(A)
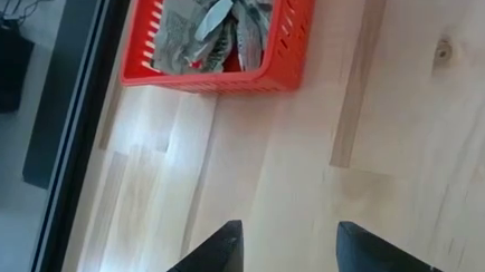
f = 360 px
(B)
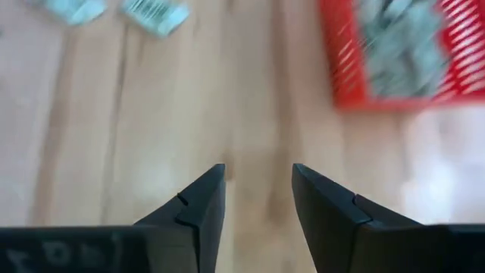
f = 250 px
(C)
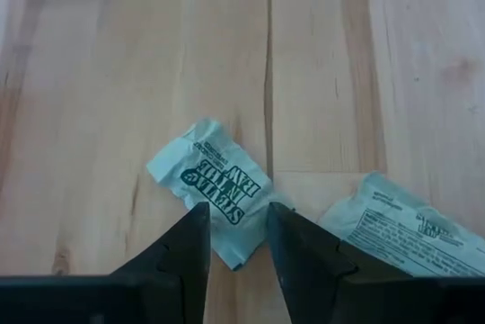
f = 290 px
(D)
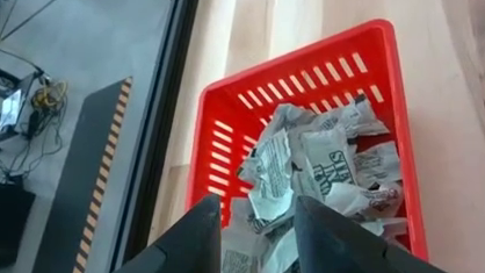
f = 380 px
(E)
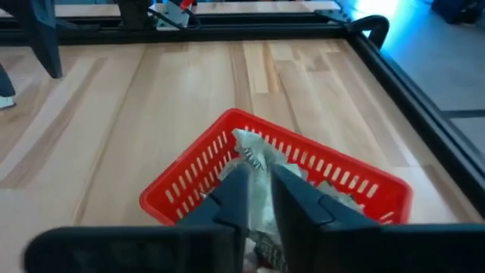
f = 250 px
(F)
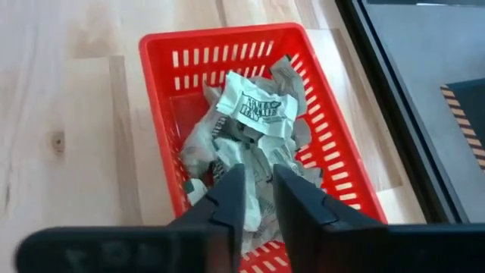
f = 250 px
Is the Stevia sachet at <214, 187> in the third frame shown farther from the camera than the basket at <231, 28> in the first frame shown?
No
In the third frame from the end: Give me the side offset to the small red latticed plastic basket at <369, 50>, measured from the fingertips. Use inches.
Right: 2.3 inches
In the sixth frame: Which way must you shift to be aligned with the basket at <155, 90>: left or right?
Left
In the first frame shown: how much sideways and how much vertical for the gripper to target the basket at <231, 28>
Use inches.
Left: 1.1 inches, up: 2.5 inches
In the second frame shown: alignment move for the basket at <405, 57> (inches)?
Right: 4.5 inches, up: 1.8 inches
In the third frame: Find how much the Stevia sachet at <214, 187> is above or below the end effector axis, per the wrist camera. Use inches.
Up: 0.4 inches
